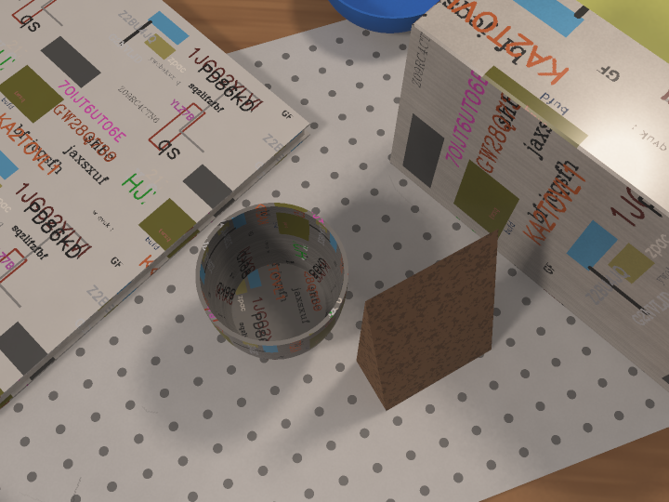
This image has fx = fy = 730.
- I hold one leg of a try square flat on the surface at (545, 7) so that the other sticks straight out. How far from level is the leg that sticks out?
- 90°
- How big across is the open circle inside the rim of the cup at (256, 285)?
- 0.048 metres
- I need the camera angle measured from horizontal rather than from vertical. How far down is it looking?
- 67°
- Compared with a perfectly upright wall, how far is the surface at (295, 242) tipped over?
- 12°
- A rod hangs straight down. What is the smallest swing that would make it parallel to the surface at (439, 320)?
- 17°
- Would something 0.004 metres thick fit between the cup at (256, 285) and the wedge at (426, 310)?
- Yes
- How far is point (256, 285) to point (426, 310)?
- 0.076 metres
